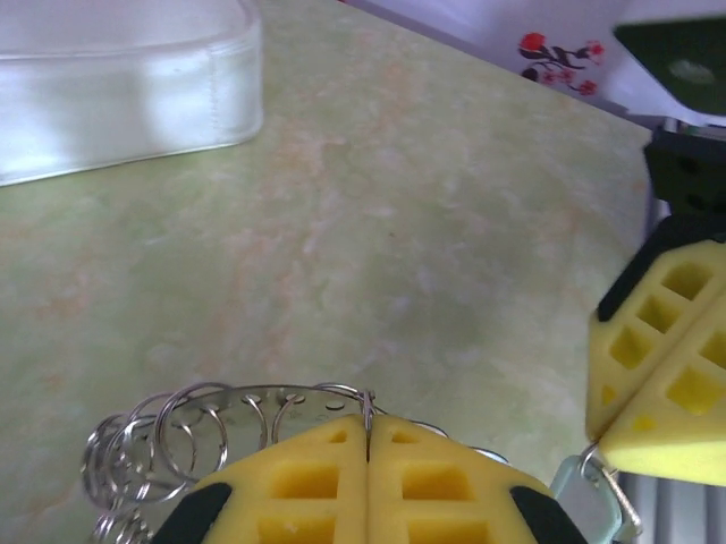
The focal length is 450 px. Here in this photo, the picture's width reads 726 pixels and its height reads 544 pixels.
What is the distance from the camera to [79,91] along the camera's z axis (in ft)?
0.955

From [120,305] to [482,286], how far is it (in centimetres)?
25.2

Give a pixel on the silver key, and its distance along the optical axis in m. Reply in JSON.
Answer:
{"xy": [587, 499], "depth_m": 0.126}

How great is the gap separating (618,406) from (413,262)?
230 mm

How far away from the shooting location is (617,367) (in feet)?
0.403

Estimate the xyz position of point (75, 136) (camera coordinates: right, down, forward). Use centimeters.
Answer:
(-20.4, -9.6, 31.2)

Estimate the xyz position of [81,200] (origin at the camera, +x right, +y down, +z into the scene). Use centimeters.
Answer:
(-20.6, -5.2, 32.3)

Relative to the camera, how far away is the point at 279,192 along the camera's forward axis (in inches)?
14.29

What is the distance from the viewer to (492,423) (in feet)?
0.904

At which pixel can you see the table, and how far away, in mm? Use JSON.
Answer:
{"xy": [374, 227], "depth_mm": 358}

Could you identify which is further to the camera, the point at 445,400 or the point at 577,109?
the point at 577,109

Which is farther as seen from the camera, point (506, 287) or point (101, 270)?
point (506, 287)

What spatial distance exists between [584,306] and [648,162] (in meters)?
0.224

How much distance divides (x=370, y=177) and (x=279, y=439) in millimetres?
234

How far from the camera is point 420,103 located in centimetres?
47.9

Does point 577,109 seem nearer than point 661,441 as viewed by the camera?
No

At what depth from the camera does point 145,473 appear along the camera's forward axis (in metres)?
0.226

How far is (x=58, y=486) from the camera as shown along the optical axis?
0.216 metres

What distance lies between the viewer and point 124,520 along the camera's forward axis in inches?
8.38
